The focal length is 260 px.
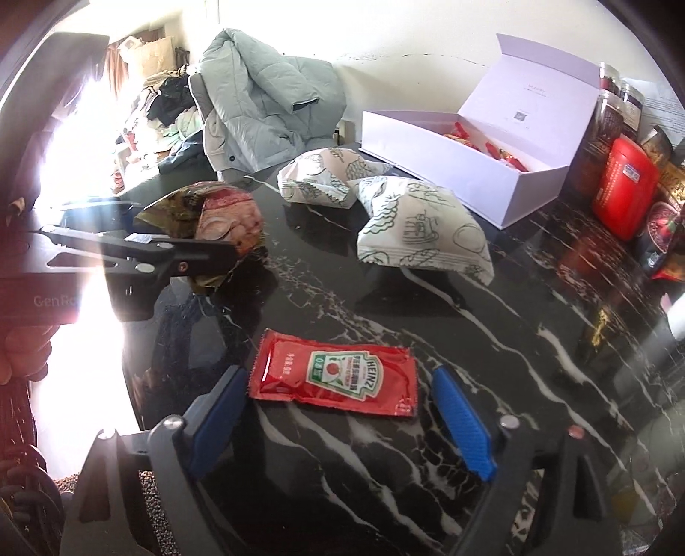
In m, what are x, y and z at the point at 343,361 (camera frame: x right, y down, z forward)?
(0.002, 0.030, 0.119)

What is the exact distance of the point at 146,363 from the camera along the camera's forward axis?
0.12 m

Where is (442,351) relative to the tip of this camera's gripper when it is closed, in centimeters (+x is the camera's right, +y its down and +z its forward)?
(5.3, -0.7, 0.1)

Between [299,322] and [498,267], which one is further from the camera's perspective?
[498,267]

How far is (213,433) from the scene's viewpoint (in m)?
0.07

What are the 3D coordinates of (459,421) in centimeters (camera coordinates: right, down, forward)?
(4.4, 4.6, 8.1)

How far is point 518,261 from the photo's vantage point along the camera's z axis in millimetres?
179

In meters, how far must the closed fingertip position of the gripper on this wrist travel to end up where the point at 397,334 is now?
0.04

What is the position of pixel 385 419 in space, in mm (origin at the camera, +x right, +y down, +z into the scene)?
(20, 56, 109)

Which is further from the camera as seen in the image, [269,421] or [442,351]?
[442,351]

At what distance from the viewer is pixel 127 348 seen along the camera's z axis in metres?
0.13

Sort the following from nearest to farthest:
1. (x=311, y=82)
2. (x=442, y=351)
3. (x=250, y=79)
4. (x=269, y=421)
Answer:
1. (x=269, y=421)
2. (x=442, y=351)
3. (x=250, y=79)
4. (x=311, y=82)

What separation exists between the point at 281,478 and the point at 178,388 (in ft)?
0.24

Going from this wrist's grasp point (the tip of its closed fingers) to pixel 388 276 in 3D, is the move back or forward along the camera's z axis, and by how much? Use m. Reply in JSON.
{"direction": "forward", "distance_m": 0.037}

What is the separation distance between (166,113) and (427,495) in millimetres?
2325

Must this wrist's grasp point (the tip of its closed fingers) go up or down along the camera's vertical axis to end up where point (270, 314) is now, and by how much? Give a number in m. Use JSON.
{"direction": "up", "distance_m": 0.026}

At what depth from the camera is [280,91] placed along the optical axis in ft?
1.92

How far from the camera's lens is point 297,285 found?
0.16 meters

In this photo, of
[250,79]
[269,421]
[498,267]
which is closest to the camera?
[269,421]

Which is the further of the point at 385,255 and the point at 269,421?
the point at 385,255

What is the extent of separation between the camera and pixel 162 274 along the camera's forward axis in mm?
95

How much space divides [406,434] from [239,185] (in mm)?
288

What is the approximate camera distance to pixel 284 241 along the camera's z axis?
0.19 metres

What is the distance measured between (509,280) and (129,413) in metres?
0.26

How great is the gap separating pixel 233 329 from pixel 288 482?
0.09 m

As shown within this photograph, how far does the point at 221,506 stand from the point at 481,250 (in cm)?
19.0

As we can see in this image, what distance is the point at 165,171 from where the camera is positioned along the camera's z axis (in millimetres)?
706
